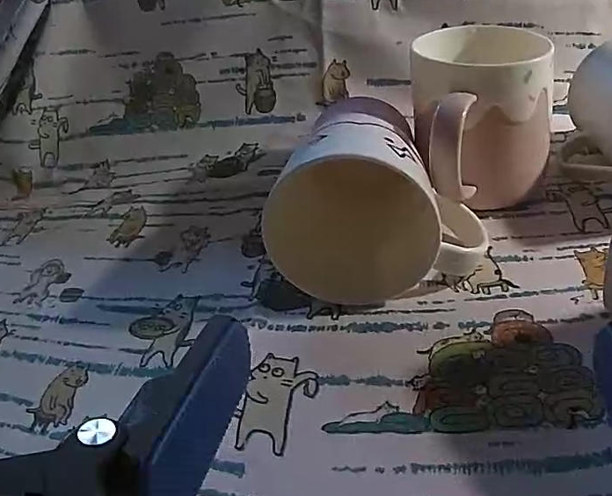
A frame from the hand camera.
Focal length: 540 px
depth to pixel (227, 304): 11 inches
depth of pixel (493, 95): 10 inches
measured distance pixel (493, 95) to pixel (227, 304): 7 inches
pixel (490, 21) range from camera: 15 inches
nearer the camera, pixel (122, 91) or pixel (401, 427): pixel (401, 427)
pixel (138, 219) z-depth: 14 inches
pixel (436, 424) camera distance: 8 inches
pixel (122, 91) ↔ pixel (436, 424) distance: 15 inches
